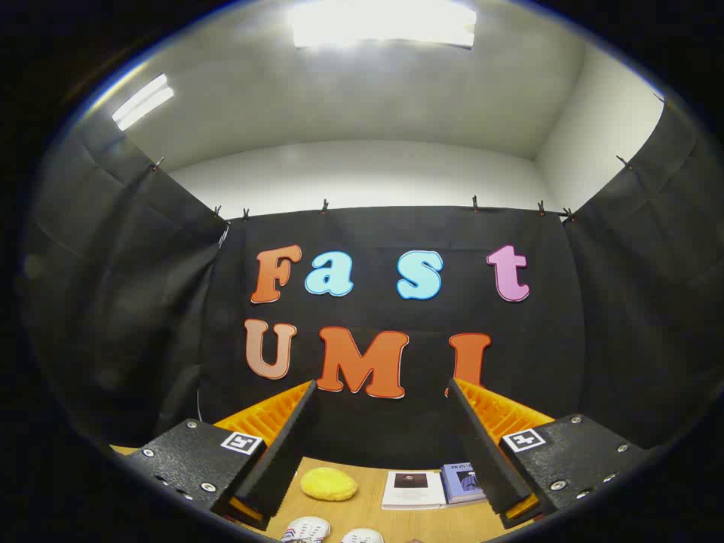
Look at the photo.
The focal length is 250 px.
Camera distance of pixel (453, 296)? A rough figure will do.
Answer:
It's roughly 90 centimeters from the lens.
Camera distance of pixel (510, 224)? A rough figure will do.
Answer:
It's roughly 97 centimeters from the lens.
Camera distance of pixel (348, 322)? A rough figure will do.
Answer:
It's roughly 98 centimeters from the lens.
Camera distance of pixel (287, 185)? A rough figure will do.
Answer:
It's roughly 218 centimeters from the lens.
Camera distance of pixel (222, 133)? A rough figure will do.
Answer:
It's roughly 220 centimeters from the lens.
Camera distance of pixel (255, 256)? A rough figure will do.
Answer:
It's roughly 134 centimeters from the lens.
